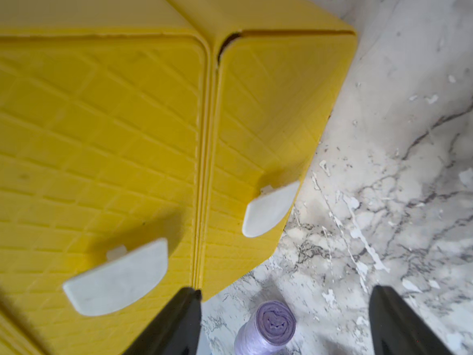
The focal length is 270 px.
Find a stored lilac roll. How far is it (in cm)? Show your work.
Position in the image: (266, 332)
Edges: (248, 321), (280, 348)
Span in pixels = sqrt((280 - 248)**2 + (348 - 321)**2) = 42 px
Actual span ~ 3.5 cm
Distance from the camera = focal length * actual span / span in pixels = 270 * 3.5 / 42 = 22.5 cm
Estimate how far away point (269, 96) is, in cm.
10.6
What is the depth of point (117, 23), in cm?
6.6
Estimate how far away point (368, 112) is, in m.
0.13
